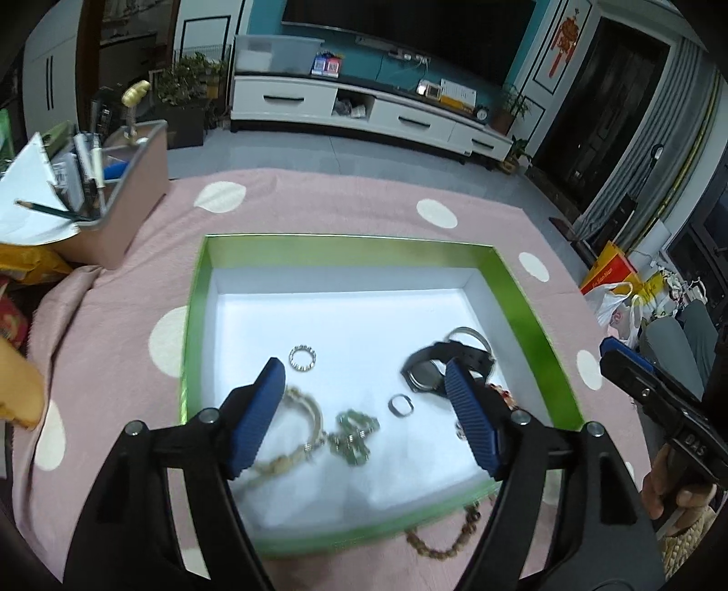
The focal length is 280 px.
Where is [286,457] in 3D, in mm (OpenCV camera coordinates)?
(-51, 110, 153)

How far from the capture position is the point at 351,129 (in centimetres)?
157.2

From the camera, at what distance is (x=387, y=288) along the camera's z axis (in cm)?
28.4

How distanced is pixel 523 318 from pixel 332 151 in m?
1.501

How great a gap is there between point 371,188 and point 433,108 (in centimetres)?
153.5

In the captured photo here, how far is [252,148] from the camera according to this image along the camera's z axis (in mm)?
1291

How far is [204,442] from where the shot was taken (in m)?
0.059

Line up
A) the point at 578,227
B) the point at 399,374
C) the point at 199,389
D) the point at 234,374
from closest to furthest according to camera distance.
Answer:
the point at 199,389 < the point at 234,374 < the point at 399,374 < the point at 578,227

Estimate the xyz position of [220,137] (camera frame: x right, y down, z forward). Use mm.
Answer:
(-842, -888, 1312)

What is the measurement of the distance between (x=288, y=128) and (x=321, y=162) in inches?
16.52

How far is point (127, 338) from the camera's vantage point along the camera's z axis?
0.176 metres

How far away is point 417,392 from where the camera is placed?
226 millimetres

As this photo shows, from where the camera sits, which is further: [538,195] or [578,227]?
[538,195]

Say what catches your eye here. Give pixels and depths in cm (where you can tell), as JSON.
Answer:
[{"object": "green necklace", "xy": [355, 432]}, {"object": "black watch", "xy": [433, 371], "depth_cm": 23.6}, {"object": "pale bracelet", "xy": [296, 450]}, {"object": "brown bead string", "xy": [448, 537]}, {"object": "green box", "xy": [519, 291], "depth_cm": 24.0}, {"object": "small silver ring", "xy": [401, 405]}]

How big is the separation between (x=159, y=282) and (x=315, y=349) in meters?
0.168

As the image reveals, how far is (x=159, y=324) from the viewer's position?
7.71 inches

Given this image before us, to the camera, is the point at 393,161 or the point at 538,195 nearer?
the point at 393,161

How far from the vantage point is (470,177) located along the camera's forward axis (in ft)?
5.923
